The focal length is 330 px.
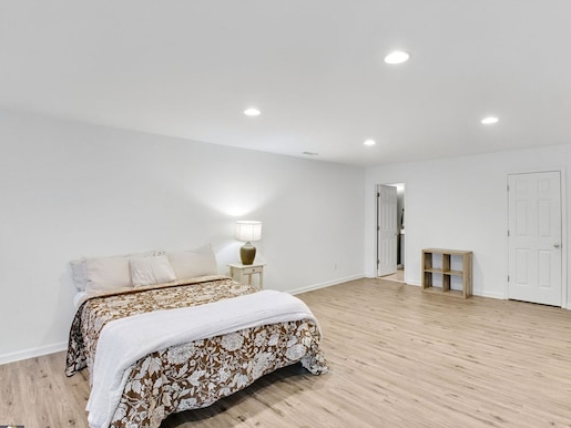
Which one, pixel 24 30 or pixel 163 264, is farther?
pixel 163 264

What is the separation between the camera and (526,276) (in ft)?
16.0

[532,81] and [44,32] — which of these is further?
[532,81]

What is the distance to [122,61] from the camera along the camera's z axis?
88.0 inches

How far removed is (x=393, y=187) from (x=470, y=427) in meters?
5.66

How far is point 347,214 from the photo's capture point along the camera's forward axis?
6.72 metres

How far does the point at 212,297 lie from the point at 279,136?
2156mm

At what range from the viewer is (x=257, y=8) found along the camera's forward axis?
1.62 meters

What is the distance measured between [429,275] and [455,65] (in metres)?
4.65

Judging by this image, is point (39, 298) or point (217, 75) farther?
point (39, 298)

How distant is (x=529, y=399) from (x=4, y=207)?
478 centimetres

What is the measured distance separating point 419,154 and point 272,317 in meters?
4.03

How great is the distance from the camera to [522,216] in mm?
4912

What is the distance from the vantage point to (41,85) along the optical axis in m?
2.72

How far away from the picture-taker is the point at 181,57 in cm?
215

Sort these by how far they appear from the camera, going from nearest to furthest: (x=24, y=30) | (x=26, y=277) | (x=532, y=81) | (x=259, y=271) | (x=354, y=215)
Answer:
(x=24, y=30) → (x=532, y=81) → (x=26, y=277) → (x=259, y=271) → (x=354, y=215)

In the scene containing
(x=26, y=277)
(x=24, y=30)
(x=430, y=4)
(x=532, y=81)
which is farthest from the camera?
(x=26, y=277)

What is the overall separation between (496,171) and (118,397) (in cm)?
567

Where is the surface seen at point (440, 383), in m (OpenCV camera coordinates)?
(1.27, 1.38, 2.66)

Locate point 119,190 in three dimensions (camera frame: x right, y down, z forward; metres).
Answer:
(-1.90, -0.27, 3.98)

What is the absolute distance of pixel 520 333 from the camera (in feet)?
12.1

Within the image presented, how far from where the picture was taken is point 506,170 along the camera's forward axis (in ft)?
16.6

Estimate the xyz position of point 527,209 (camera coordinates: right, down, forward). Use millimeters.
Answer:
(3700, -76, 4866)
